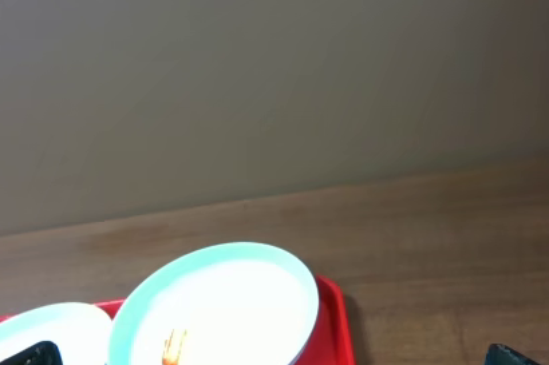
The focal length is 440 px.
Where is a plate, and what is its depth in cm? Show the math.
Pixel: (226, 301)
Opposite edges: (109, 346), (317, 307)
Apparent size = sqrt((317 - 109)**2 + (346 - 307)**2) = 212 px
True size ~ 17.9 cm
Depth = focal length * true size / apparent size = 440 * 17.9 / 212 = 37.2 cm
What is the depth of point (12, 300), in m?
0.526
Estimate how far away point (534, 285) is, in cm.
36.2
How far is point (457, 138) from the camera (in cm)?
59.3
